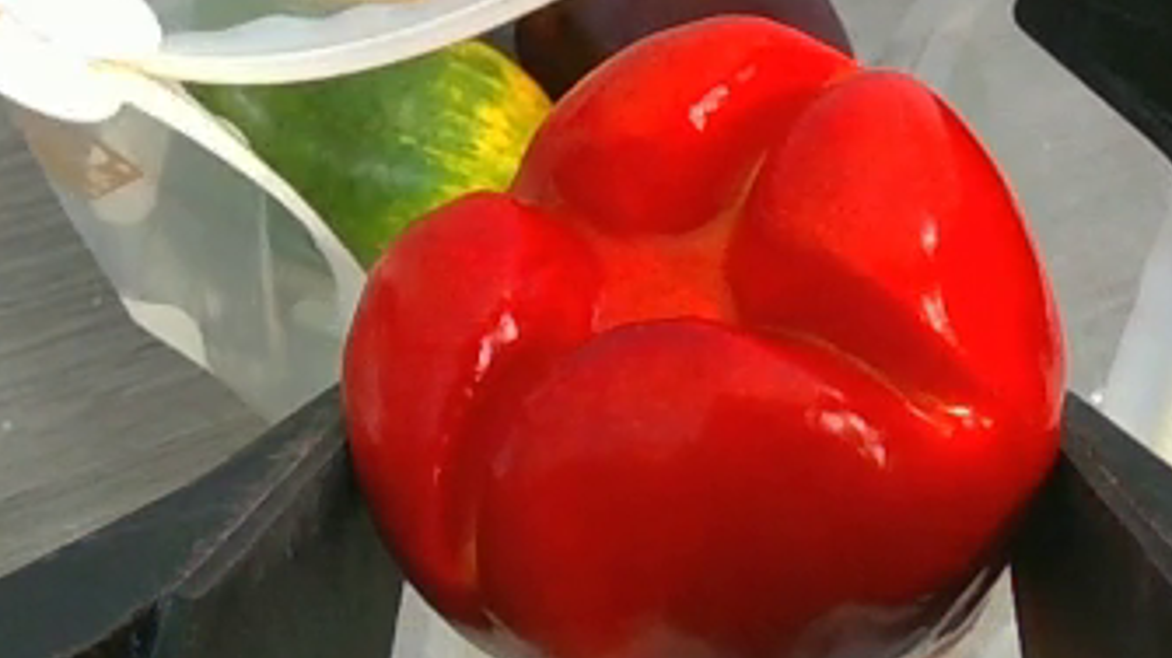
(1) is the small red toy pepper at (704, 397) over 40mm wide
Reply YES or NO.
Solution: YES
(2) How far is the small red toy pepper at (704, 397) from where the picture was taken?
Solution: 106mm
